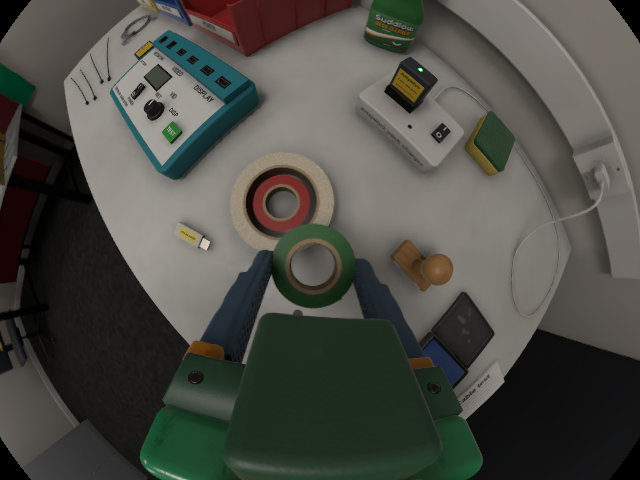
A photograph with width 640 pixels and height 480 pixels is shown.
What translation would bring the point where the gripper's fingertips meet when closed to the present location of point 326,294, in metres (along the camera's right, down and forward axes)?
(0.010, 0.021, -0.006)

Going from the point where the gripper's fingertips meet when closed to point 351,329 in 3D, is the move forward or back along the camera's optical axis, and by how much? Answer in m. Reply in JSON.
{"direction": "back", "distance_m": 0.122}

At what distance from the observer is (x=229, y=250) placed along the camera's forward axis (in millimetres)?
252

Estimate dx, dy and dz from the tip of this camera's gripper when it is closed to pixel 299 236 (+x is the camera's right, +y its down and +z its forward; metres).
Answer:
(-0.010, -0.021, -0.006)

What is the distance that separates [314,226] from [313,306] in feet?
0.192

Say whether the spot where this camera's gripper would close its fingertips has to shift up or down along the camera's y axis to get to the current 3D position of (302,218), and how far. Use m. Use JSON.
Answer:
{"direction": "up", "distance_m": 0.041}

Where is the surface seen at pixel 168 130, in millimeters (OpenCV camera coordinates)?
(-182, -132, 208)

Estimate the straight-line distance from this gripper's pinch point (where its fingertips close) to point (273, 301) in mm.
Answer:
111

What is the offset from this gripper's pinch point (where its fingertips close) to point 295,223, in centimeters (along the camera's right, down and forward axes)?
(-2.1, -3.6, 7.0)

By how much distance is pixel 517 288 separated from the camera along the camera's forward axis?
0.889ft

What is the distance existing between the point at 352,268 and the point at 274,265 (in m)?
0.057

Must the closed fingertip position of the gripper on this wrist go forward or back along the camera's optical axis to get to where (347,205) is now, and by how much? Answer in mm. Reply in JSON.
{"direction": "forward", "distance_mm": 93}

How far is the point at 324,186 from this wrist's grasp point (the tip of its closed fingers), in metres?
0.101

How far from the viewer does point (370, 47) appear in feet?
0.897

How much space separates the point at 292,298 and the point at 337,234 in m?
0.057

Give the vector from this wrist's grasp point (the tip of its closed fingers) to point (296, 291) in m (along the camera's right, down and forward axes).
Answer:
(-0.012, 0.019, -0.007)

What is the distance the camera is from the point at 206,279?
0.249 meters

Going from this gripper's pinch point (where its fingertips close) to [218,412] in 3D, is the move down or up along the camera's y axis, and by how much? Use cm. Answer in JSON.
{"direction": "down", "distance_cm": 2.2}

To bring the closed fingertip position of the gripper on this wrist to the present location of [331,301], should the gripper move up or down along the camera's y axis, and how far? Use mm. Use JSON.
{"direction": "down", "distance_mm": 27}

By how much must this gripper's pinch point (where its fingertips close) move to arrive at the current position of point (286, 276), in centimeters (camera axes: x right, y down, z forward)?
(-1.9, 0.8, -0.7)
